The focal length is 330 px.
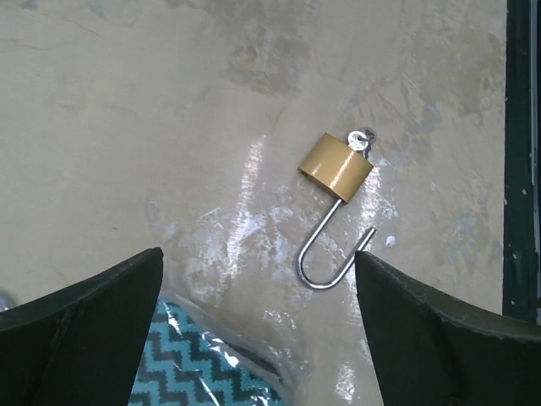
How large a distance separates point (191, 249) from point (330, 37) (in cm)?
26.7

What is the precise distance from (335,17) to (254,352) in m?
0.349

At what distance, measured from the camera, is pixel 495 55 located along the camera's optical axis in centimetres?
35.8

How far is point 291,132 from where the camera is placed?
0.328 metres

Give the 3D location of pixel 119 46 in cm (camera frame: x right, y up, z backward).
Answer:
(-16.5, 16.8, -34.5)

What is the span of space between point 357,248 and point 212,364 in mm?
158

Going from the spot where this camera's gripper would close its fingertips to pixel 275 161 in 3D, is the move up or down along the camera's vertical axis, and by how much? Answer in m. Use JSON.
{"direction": "up", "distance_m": 0.067}

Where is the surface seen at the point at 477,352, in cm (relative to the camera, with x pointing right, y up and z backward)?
(3.7, -2.7, -6.1)

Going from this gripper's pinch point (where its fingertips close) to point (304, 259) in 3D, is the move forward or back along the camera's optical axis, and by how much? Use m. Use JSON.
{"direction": "forward", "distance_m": 0.151}

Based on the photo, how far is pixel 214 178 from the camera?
314 millimetres

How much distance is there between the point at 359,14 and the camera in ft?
1.195

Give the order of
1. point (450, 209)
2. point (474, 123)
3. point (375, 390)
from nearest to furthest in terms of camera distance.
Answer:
1. point (375, 390)
2. point (450, 209)
3. point (474, 123)

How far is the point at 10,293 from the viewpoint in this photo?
28.4 cm

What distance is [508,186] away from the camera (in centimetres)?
32.4

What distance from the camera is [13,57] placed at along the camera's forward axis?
338 millimetres

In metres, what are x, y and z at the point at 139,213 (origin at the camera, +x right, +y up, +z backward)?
(-0.126, -0.007, -0.304)

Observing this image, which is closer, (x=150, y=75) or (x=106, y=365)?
(x=106, y=365)

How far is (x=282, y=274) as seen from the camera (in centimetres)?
29.5

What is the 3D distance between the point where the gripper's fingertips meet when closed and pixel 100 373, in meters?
0.073

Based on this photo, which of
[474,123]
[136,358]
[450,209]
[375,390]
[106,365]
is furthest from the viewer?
[474,123]

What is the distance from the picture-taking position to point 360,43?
0.355 metres

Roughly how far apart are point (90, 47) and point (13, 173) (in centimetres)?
15.0

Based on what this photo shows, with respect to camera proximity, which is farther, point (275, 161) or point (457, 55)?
point (457, 55)

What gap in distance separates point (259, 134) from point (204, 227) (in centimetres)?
10.5

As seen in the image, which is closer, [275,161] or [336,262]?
[336,262]

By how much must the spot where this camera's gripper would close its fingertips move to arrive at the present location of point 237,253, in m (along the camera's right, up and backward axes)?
(-0.027, -0.019, -0.150)
